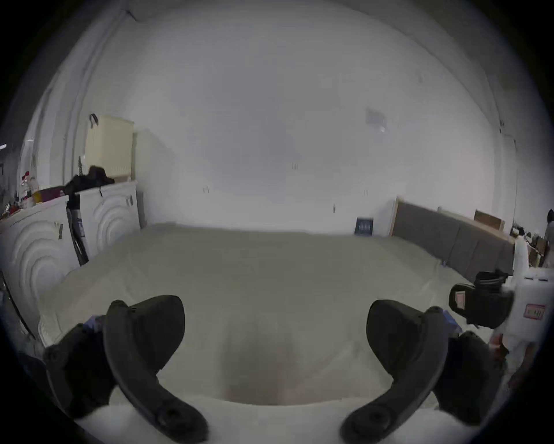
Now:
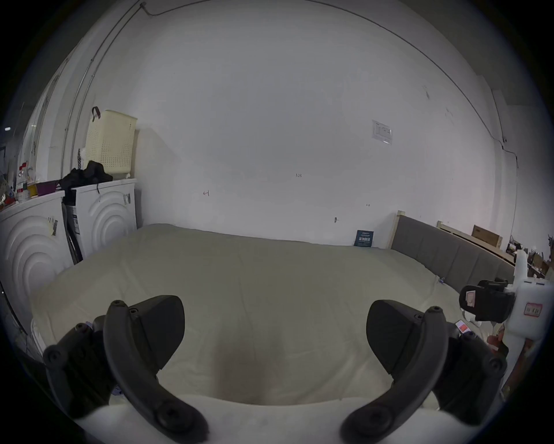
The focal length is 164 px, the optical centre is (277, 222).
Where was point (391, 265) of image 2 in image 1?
[392, 251]
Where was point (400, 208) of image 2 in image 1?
[399, 194]
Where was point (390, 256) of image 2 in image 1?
[391, 244]
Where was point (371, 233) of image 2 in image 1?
[371, 221]
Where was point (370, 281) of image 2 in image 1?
[371, 266]
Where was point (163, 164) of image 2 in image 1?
[163, 165]
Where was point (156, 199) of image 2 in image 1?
[158, 200]
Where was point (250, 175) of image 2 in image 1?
[248, 170]
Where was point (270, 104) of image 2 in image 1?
[263, 100]
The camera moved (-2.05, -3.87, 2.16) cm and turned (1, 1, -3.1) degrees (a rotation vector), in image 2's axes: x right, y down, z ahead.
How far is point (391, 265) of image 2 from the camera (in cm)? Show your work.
Same point in image 1: (392, 251)
Lens distortion: too large to triangulate
Depth by eye ≈ 87.1 cm
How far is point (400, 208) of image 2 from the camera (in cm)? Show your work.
Same point in image 1: (399, 194)
Lens distortion: too large to triangulate
Depth by eye ≈ 125.6 cm
